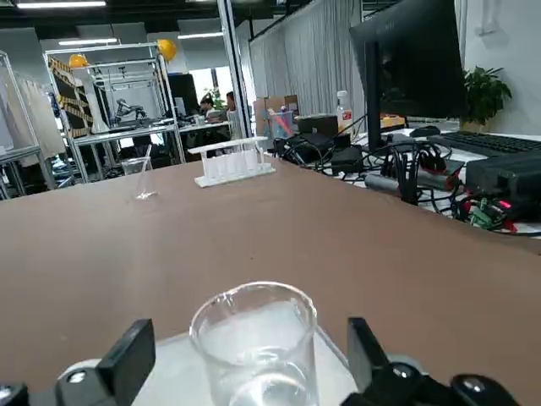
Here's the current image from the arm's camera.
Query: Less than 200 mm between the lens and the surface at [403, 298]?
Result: No
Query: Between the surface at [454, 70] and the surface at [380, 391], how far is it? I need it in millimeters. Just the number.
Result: 904
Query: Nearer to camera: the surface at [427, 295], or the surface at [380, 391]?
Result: surface at [380, 391]
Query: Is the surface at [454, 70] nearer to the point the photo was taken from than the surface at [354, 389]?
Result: No
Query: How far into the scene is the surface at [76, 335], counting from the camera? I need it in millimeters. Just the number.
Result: 335
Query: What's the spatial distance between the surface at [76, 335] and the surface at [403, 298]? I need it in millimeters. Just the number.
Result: 335
